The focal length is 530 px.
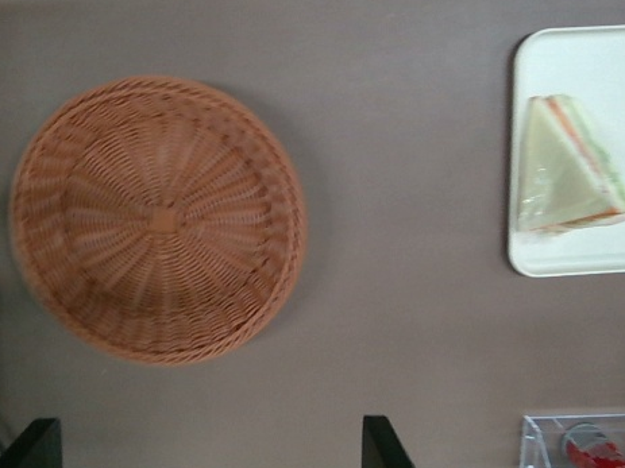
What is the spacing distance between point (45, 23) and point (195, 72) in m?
0.160

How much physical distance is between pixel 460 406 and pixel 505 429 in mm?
64

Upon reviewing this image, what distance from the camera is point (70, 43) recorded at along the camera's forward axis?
1.696ft

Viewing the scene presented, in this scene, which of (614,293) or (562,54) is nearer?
(562,54)

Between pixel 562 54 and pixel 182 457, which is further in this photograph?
pixel 182 457

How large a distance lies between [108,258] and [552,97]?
1.659ft

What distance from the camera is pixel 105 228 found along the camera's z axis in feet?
1.811

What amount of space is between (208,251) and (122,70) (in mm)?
210

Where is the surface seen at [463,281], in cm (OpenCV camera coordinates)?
(17.0, 5.3, 60.5)

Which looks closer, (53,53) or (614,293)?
(53,53)

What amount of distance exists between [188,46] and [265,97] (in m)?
0.095

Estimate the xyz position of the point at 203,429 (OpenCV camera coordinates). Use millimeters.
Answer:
(-131, 233, 626)

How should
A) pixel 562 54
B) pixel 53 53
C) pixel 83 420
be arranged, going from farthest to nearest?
1. pixel 83 420
2. pixel 562 54
3. pixel 53 53

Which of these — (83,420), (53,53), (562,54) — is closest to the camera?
(53,53)

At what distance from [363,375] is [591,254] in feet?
0.960

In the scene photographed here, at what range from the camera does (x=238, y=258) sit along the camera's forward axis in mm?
567

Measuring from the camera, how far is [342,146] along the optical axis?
56.1 centimetres

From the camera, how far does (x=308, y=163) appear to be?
1.844 ft

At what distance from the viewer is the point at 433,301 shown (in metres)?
0.608

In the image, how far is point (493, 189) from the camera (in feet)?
1.914

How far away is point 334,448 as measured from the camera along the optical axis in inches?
25.28

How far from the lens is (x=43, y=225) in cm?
52.6

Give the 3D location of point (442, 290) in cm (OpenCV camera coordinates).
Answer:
(14.6, 6.4, 60.6)
